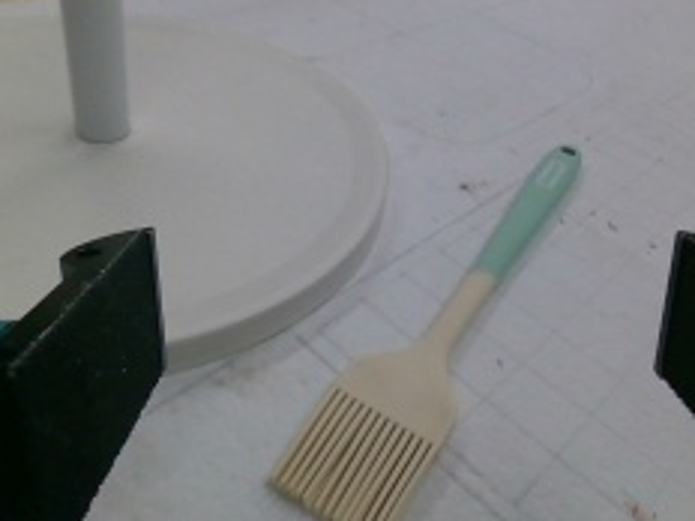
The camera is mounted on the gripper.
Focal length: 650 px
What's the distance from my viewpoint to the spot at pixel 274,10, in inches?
about 15 in
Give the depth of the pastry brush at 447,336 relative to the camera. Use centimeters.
about 19 cm
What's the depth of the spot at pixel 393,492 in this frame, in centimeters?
about 16 cm
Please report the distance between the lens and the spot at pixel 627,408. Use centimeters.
about 19 cm
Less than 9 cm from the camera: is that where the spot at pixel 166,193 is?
nope
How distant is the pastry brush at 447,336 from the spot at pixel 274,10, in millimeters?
about 254 mm
